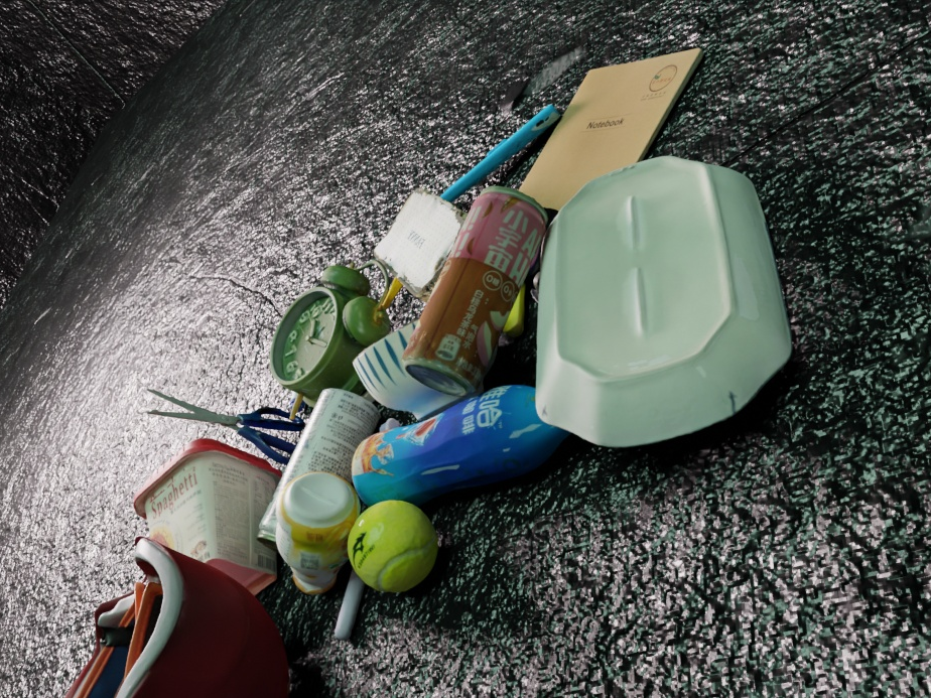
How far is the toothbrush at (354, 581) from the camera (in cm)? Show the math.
Edge pixels: (393, 417), (343, 640)
True size across the line of sight ~ 18.5 cm
Apparent size = sqrt((393 - 343)**2 + (640 - 417)**2) = 229 px
Focal length ~ 920 px
Depth = focal length * true size / apparent size = 920 * 18.5 / 229 = 74.3 cm
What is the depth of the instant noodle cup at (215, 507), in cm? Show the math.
Edge pixels: (133, 499), (276, 577)
True size across the line of sight ~ 14.9 cm
Apparent size = sqrt((276 - 133)**2 + (577 - 499)**2) = 163 px
Depth = focal length * true size / apparent size = 920 * 14.9 / 163 = 84.1 cm
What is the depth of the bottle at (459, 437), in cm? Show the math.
Edge pixels: (362, 504), (558, 429)
True size across the line of sight ~ 15.0 cm
Apparent size = sqrt((558 - 362)**2 + (504 - 429)**2) = 210 px
Depth = focal length * true size / apparent size = 920 * 15.0 / 210 = 65.7 cm
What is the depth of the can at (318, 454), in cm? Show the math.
Edge pixels: (345, 390), (271, 542)
True size across the line of sight ~ 14.7 cm
Apparent size = sqrt((345 - 271)**2 + (542 - 390)**2) = 169 px
Depth = focal length * true size / apparent size = 920 * 14.7 / 169 = 80.0 cm
